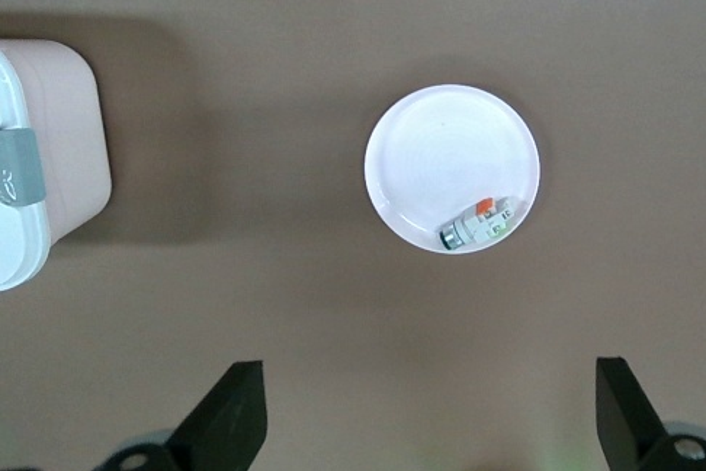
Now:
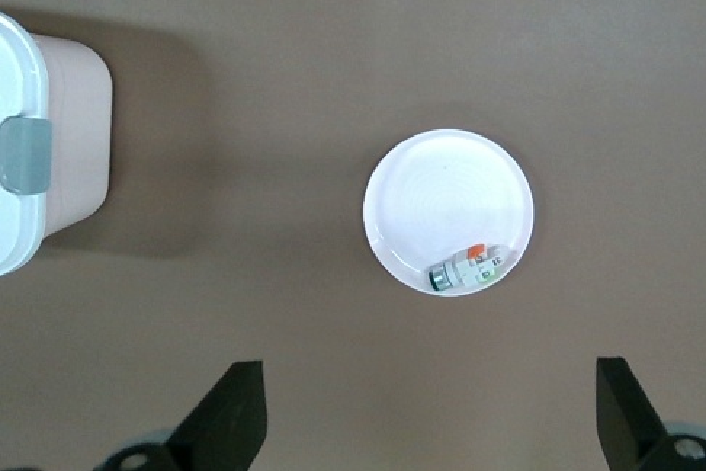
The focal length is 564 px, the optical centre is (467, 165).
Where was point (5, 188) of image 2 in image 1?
[2, 201]
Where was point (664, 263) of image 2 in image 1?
[680, 197]
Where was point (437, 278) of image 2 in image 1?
[448, 237]
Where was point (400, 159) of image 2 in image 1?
[396, 120]
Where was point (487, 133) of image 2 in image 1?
[482, 84]
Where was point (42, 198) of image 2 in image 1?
[42, 206]
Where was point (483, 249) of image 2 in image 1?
[491, 203]
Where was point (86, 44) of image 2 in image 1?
[60, 41]
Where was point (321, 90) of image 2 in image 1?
[306, 59]
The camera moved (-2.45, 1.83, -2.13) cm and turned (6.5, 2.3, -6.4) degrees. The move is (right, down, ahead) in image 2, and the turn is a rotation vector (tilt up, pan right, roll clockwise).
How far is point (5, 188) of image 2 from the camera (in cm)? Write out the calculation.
Match in image 1: (2, 201)
Lens distortion: too large to triangulate
Depth by eye ≈ 46.8 cm
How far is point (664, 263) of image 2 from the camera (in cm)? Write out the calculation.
Match in image 1: (680, 197)
Lens distortion: small
With the camera's turn undone = (680, 197) rotated by (-6.5, -2.3, 6.4) degrees = (649, 283)
Shift in y = 283 - 263 = 20 px
Pixels from centre = 283 - 165 = 118 px
Depth = (focal length · move down - pixels from centre · move ahead) / shift = (564 · 1.83 - 118 · (-2.13)) / 20 = (1032.12 - (-251.34)) / 20 = 1283.46 / 20 = 64.2 cm
